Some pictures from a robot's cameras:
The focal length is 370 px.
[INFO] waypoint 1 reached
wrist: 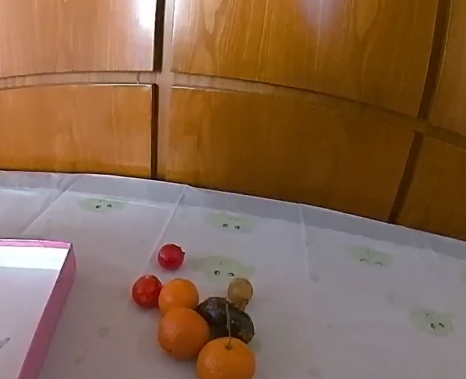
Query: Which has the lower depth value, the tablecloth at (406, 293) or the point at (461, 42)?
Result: the tablecloth at (406, 293)
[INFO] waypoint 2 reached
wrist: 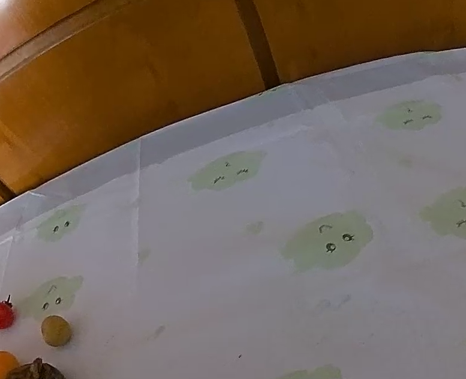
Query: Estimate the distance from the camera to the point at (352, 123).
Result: 330 mm
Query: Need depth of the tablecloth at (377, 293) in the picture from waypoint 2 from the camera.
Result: 208 mm
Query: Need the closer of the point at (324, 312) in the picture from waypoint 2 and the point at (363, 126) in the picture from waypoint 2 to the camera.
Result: the point at (324, 312) in the picture from waypoint 2
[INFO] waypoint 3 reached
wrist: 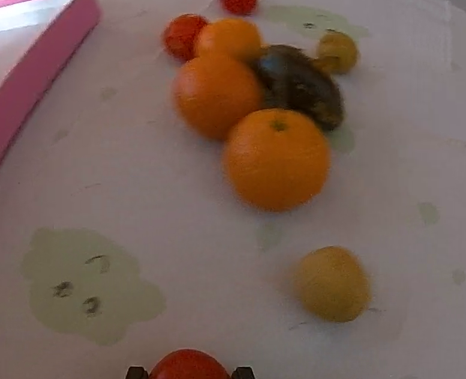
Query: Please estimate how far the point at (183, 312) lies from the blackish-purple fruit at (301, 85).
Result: 103 mm
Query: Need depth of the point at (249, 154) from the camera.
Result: 134 mm
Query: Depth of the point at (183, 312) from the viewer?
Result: 130 mm
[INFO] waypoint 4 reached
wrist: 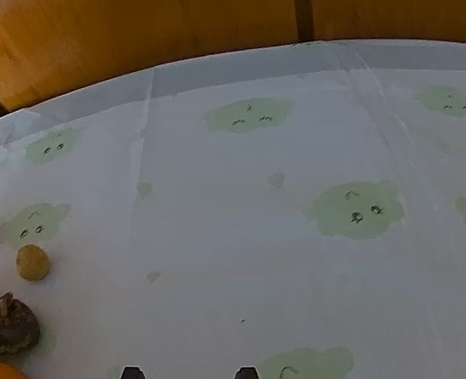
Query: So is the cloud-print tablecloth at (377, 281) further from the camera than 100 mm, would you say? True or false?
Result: true
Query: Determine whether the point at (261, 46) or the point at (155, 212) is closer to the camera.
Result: the point at (155, 212)
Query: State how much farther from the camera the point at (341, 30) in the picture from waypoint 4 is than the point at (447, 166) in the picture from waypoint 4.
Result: 137 mm
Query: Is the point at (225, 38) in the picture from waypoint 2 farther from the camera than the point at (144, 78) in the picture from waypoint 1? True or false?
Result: false
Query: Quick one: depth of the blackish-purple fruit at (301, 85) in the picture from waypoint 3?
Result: 149 mm
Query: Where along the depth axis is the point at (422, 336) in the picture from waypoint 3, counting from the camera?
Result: 124 mm
